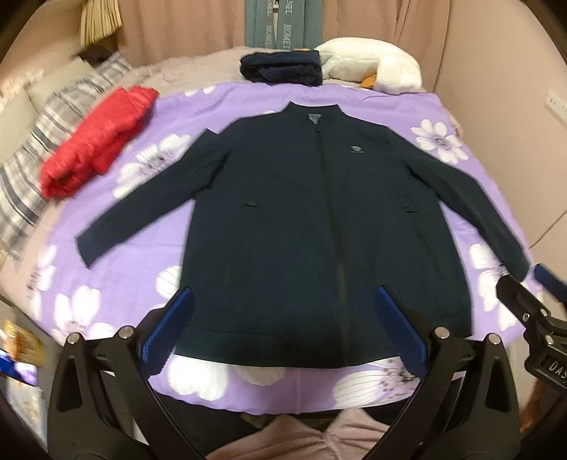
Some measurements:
- what's the real distance the spot at pixel (298, 396) to the spot at pixel (306, 73)
- About 85.5 cm apart.
- Which sits further from the lens, the spot at pixel (298, 45) or the spot at pixel (276, 368)?
- The spot at pixel (298, 45) is further.
- Range to the spot at pixel (298, 396)?
- Approximately 21.7 cm.
- Estimate the camera's range to the spot at pixel (357, 279).
- 29.2 cm or so.
- Which is closest to the camera between the spot at pixel (196, 231) and the spot at pixel (306, 73)?
- The spot at pixel (196, 231) is nearer.
